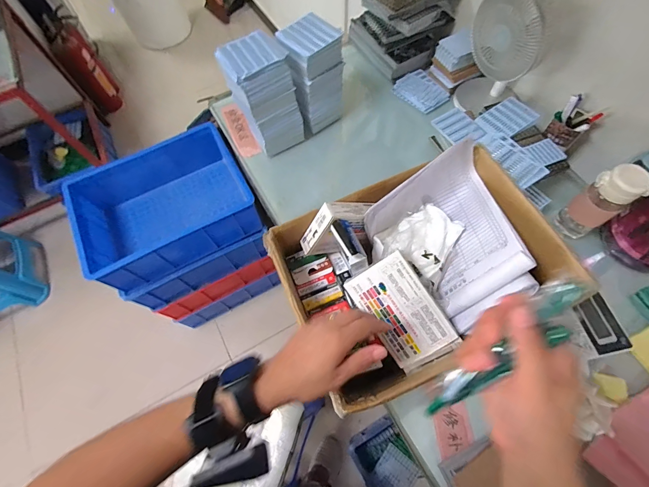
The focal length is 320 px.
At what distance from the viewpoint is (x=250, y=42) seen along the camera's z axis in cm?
67.8

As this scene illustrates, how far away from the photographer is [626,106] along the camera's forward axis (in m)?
0.676

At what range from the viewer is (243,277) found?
125.6 centimetres

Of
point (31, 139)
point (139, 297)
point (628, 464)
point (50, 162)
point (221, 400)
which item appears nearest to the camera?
point (221, 400)

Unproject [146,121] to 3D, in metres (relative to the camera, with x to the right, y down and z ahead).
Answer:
(-1.290, -0.886, 2.285)

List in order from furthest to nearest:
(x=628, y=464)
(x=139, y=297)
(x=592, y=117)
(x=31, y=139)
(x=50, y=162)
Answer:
(x=31, y=139) → (x=50, y=162) → (x=139, y=297) → (x=592, y=117) → (x=628, y=464)

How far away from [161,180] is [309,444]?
108.0 centimetres

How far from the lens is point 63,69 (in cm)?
164.3

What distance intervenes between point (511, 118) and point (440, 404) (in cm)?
71.0

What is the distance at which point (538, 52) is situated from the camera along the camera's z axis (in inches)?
25.30

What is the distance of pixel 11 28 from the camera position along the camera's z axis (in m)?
1.234

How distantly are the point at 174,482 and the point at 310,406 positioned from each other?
1.333 ft

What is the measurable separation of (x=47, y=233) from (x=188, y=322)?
3.373 feet

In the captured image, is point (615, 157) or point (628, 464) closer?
point (628, 464)

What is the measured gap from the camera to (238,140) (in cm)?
89.5

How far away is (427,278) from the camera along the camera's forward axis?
479mm

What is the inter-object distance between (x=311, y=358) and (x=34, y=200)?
187.0 cm

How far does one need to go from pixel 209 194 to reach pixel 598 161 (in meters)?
1.096

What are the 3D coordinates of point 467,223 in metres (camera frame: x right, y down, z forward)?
(0.229, -0.032, 0.506)

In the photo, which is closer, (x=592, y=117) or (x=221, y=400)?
(x=221, y=400)

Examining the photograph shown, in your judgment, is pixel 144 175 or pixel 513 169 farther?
pixel 144 175

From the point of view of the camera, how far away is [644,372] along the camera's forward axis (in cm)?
58.2

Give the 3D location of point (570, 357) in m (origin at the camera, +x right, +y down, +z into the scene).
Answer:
(0.185, 0.086, 0.237)
